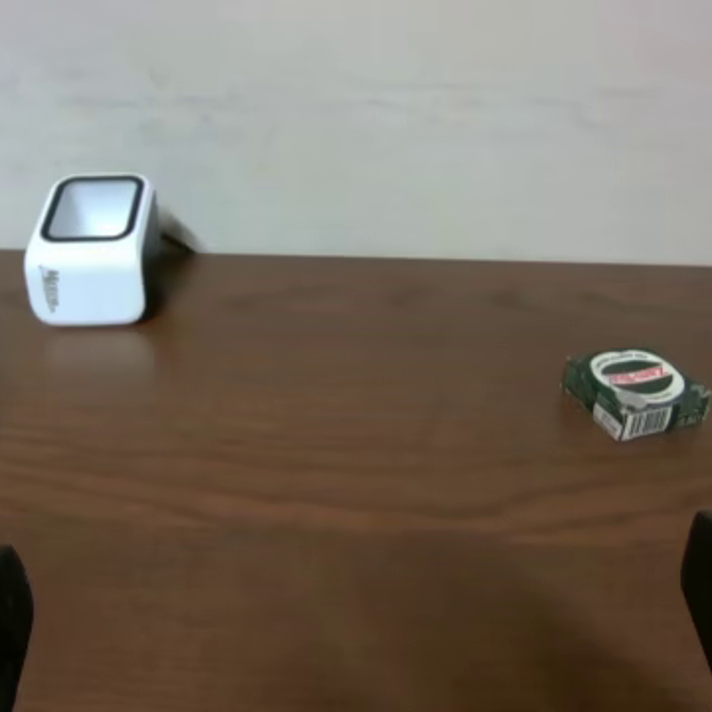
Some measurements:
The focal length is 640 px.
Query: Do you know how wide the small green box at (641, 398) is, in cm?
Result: 6.6
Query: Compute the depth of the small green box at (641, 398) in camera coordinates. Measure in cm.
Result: 37.6
